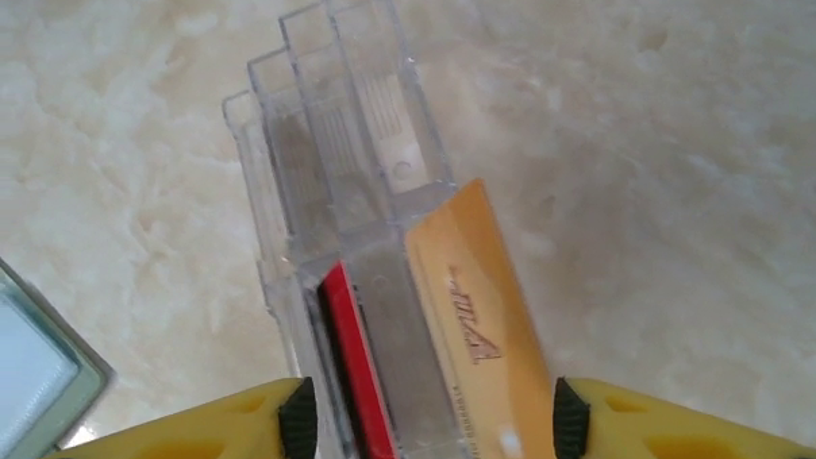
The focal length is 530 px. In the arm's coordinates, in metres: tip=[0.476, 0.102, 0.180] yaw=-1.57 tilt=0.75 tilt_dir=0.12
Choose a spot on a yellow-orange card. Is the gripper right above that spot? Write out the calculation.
Yellow-orange card: at (480, 327)
Where the gripper would land: (461, 387)
Error right in the picture: about 0.007 m
Error up in the picture: about 0.019 m
Picture right, in the arm's axes = (cos(yaw), sin(yaw)) = (cos(-1.57), sin(-1.57)) = (0.001, -1.000)
Picture up, in the arm's axes = (-sin(yaw), cos(yaw)) = (1.000, 0.001)
Move = error right * picture right + error up * picture up = 0.007 * (0.001, -1.000) + 0.019 * (1.000, 0.001) = (0.019, -0.007) m
Goal = tip + move = (0.476, 0.102) + (0.019, -0.007) = (0.495, 0.095) m
Length of the move = sqrt(0.019^2 + (-0.007)^2) = 0.02025 m
Lined up (within 0.02 m)? 0.02025 >= 0.02, so no
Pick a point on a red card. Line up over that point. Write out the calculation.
Red card: at (354, 374)
Where the gripper would land: (461, 387)
Error right in the picture: about -0.040 m
Error up in the picture: about 0.004 m
Picture right, in the arm's axes = (cos(yaw), sin(yaw)) = (cos(-1.57), sin(-1.57)) = (0.001, -1.000)
Picture up, in the arm's axes = (-sin(yaw), cos(yaw)) = (1.000, 0.001)
Move = error right * picture right + error up * picture up = -0.040 * (0.001, -1.000) + 0.004 * (1.000, 0.001) = (0.004, 0.040) m
Goal = tip + move = (0.476, 0.102) + (0.004, 0.040) = (0.480, 0.142) m
Length of the move = sqrt(0.004^2 + 0.040^2) = 0.040 m
Lined up before the move (within 0.02 m)? 0.040 >= 0.02, so no
